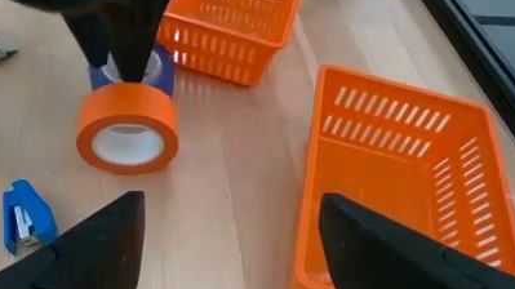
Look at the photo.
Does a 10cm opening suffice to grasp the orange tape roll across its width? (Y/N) Y
